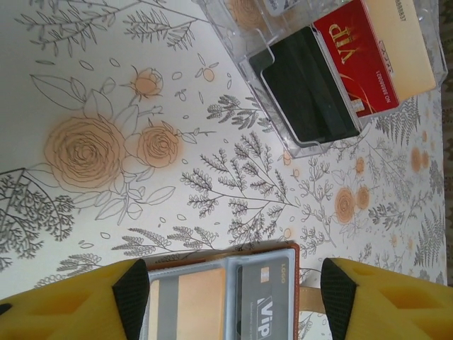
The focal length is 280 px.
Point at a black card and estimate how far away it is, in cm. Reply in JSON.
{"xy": [308, 88], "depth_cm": 20.7}
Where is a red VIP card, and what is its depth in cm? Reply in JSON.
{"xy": [357, 57], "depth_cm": 19.7}
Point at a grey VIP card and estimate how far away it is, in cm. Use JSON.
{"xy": [272, 305], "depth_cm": 21.5}
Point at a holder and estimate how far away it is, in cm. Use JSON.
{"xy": [233, 298], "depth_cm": 19.3}
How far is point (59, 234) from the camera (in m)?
0.140
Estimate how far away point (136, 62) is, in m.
0.166
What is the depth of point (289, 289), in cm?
22.9
